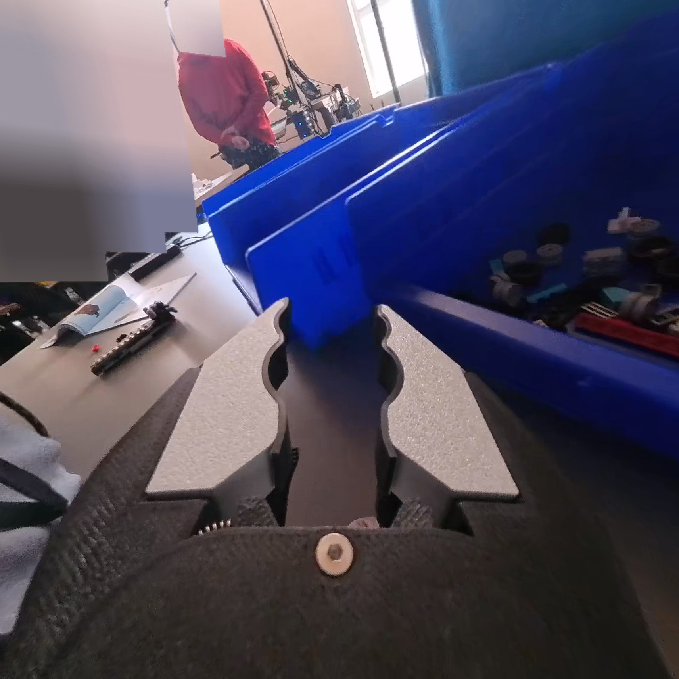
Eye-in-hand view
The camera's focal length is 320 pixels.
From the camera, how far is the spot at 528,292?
approximately 21.8 cm
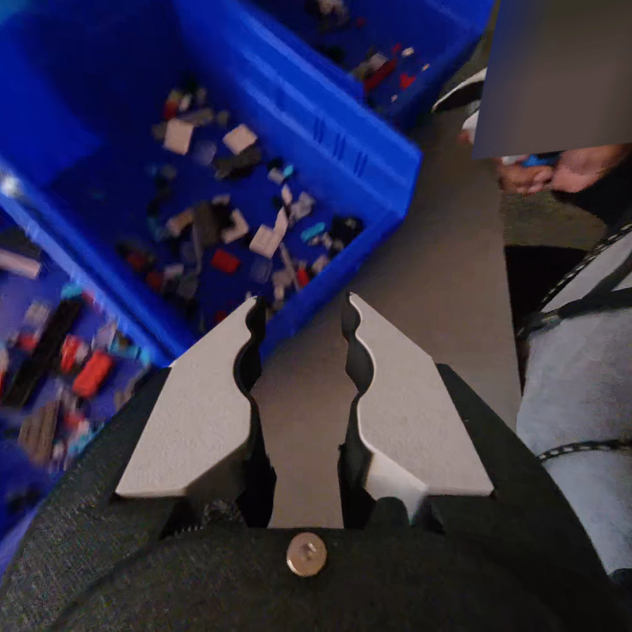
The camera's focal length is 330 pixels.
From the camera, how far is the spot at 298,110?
approximately 28.9 cm
